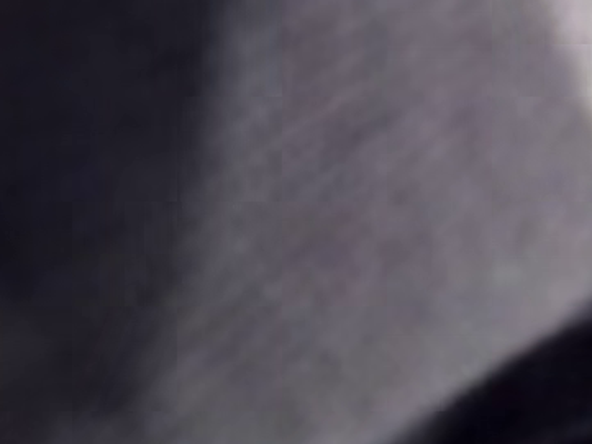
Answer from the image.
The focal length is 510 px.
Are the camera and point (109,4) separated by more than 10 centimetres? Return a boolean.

false

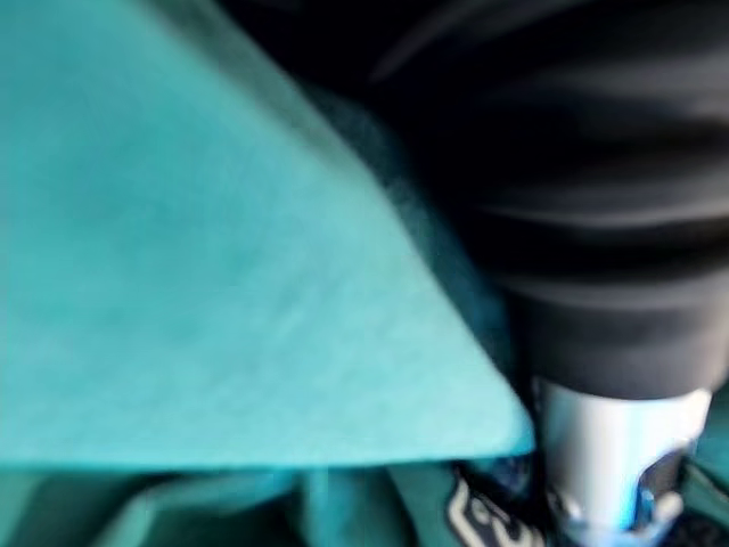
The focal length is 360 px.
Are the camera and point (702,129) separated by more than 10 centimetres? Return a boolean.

false

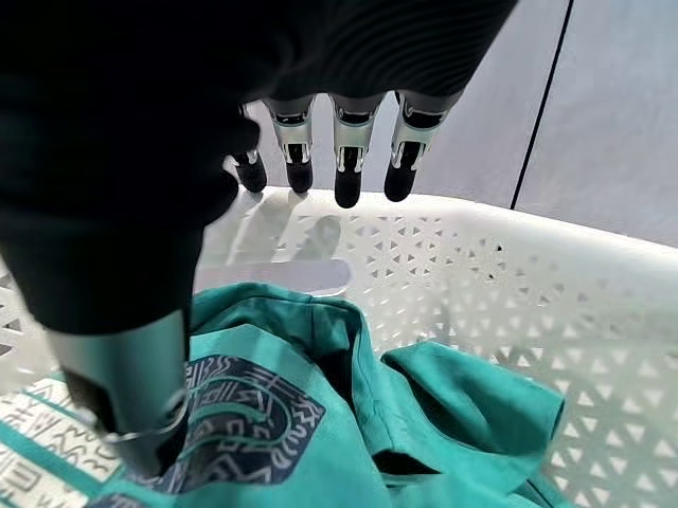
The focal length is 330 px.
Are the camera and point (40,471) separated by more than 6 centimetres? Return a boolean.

true

